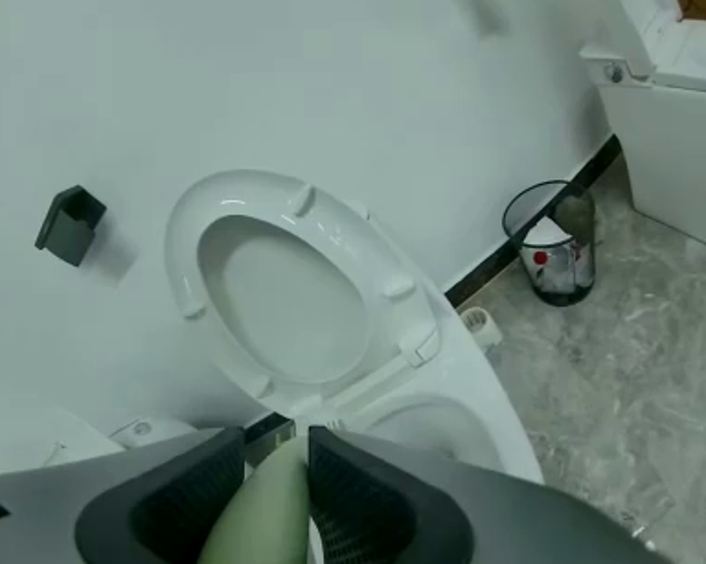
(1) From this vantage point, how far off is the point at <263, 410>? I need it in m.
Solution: 1.008m
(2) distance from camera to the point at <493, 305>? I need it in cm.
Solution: 89.7cm
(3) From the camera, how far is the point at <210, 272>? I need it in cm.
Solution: 40.4cm
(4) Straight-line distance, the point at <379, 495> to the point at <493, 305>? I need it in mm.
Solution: 943mm
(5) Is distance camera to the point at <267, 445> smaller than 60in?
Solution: Yes
